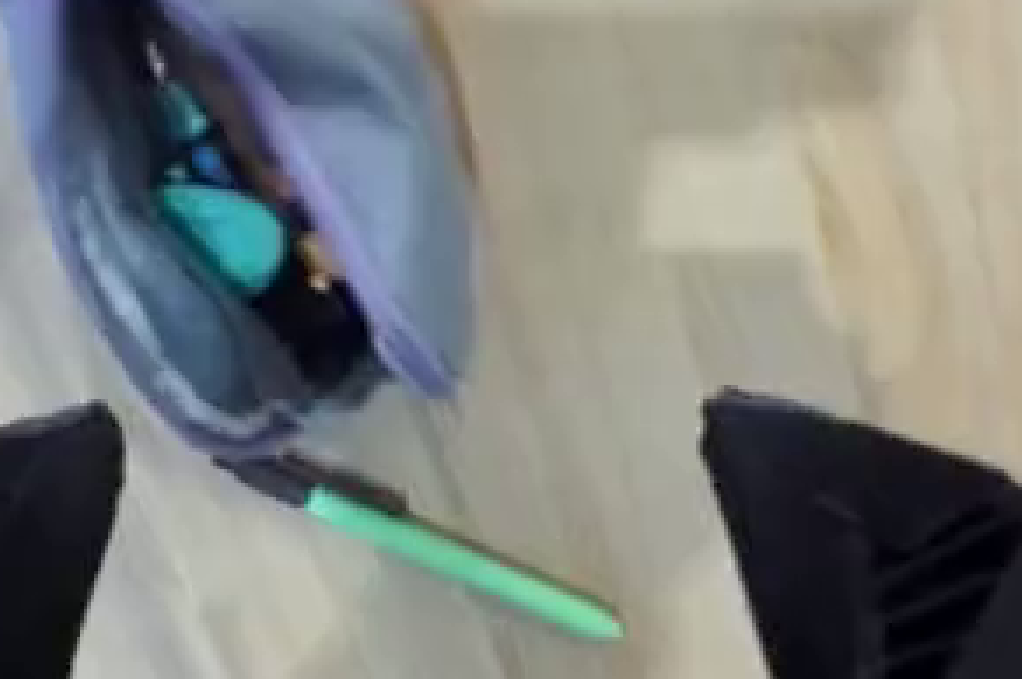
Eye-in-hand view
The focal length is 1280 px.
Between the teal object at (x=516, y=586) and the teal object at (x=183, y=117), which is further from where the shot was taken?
the teal object at (x=516, y=586)

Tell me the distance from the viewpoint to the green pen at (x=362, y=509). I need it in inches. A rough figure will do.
16 in

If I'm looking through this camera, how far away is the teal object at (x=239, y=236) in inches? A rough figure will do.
14 in

